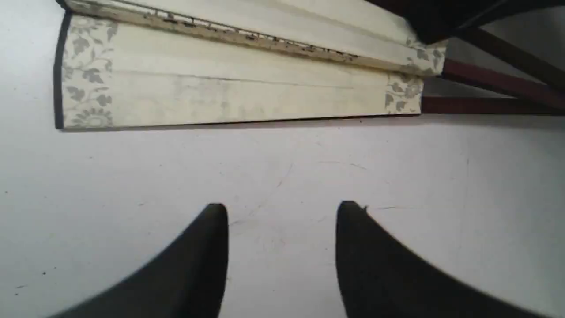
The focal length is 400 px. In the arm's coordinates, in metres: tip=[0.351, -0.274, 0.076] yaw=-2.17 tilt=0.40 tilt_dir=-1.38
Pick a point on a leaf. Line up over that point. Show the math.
Leaf: at (238, 97)
Spot straight below the gripper: (227, 178)
Gap right in the picture ≈ 0.007 m
Gap up in the picture ≈ 0.045 m
Picture right, in the arm's axes = (cos(yaw), sin(yaw)) = (cos(-2.17), sin(-2.17)) = (-0.564, -0.826)
Picture up, in the arm's axes = (-sin(yaw), cos(yaw)) = (0.826, -0.564)
Move = gap right · picture right + gap up · picture up = 0.007 · (-0.564, -0.826) + 0.045 · (0.826, -0.564) = (0.033, -0.031) m
New position = tip + move = (0.351, -0.274) + (0.033, -0.031) = (0.384, -0.305) m
Distance to move = √(0.033² + (-0.031)²) = 0.045 m
Lined up to begin with (within 0.02 m)? 0.045 ≥ 0.02, so no
